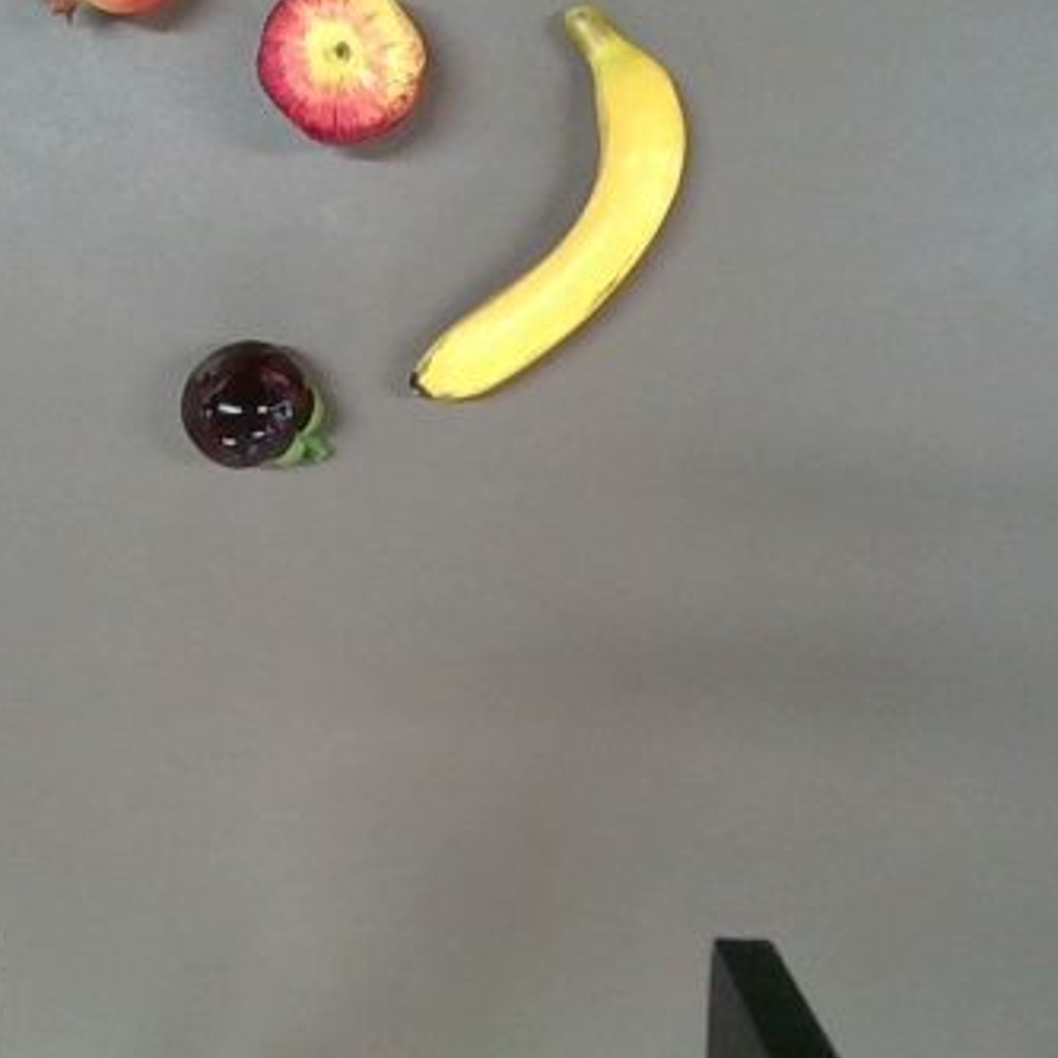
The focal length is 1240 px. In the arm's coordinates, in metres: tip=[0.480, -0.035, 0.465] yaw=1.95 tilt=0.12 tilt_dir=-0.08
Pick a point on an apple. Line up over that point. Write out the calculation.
Apple: pixel (347, 58)
Where the gripper would land: (450, 482)
Gap right in the picture ≈ -0.039 m
Gap up in the picture ≈ 0.193 m
Picture right, in the arm's axes = (cos(yaw), sin(yaw)) = (cos(1.95), sin(1.95)) = (-0.370, 0.929)
Picture up, in the arm's axes = (-sin(yaw), cos(yaw)) = (-0.929, -0.370)
Move = gap right × picture right + gap up × picture up = -0.039 × (-0.370, 0.929) + 0.193 × (-0.929, -0.370) = (-0.165, -0.108) m
Target = tip + move = (0.480, -0.035) + (-0.165, -0.108) = (0.315, -0.143) m
Length of the move = √((-0.165)² + (-0.108)²) = 0.197 m
Lined up to begin with (within 0.02 m)? 0.197 ≥ 0.02, so no
